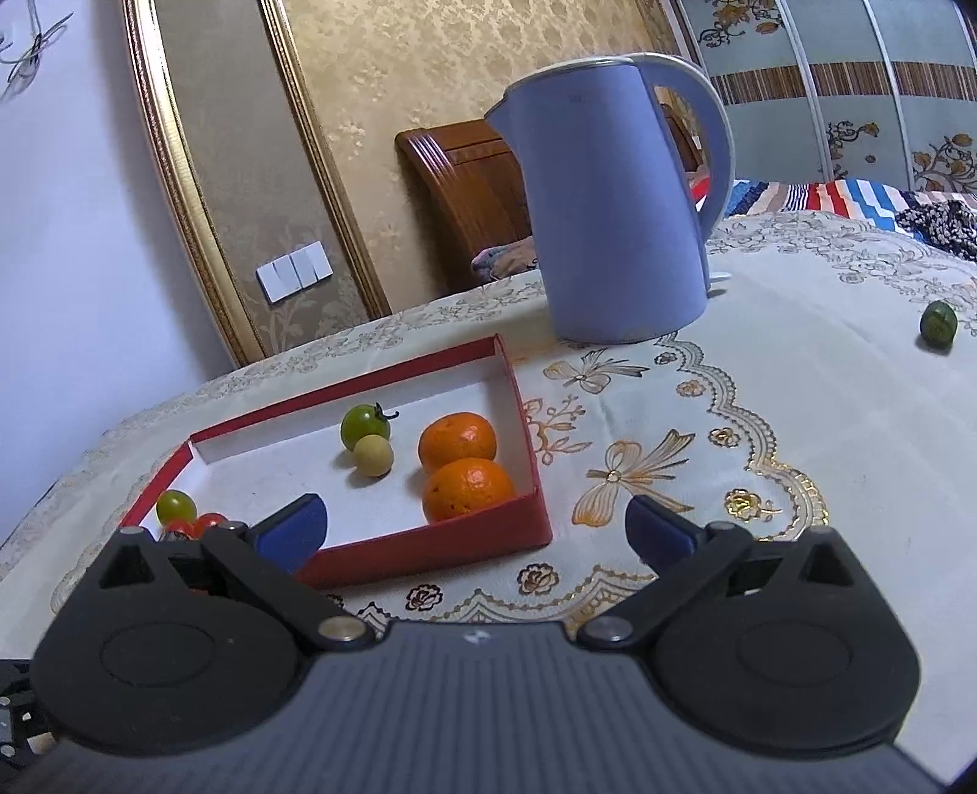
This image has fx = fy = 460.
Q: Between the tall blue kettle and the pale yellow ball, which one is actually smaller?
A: The pale yellow ball.
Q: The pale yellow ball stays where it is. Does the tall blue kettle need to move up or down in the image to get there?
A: Down.
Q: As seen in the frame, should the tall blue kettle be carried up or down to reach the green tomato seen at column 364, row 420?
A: Down.
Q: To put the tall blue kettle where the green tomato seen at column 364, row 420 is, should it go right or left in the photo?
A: Left.
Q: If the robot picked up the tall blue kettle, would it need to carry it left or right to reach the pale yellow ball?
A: Left.
